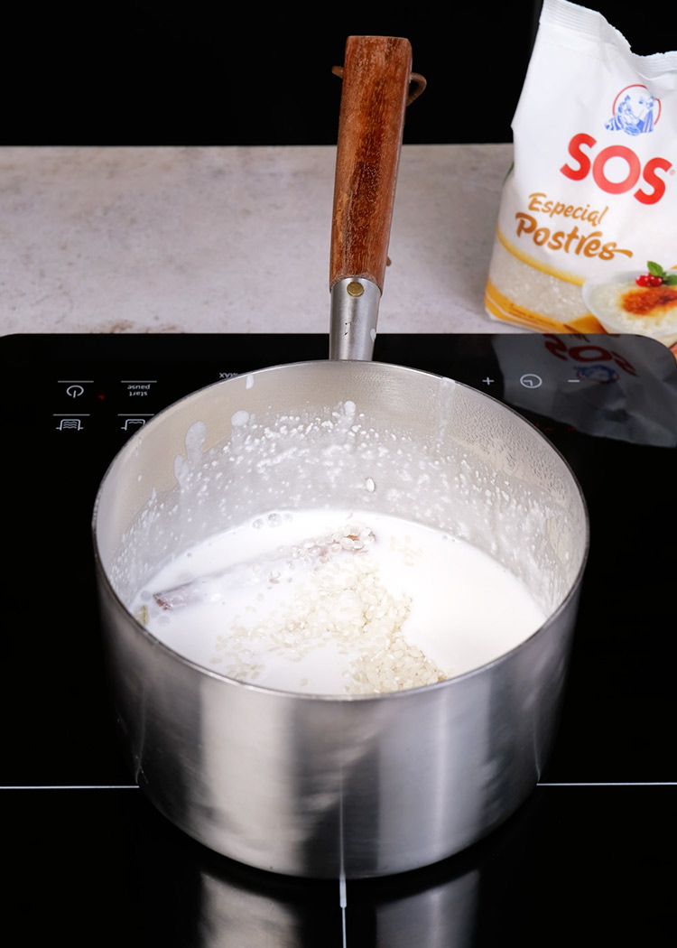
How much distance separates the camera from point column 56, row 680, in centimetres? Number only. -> 62.2
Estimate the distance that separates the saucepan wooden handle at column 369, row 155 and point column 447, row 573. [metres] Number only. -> 0.174
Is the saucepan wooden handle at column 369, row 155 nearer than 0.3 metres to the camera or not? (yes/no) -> No
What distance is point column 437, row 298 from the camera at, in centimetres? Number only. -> 84.8
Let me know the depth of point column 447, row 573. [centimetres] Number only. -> 67.5
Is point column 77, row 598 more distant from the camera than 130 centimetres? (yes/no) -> No
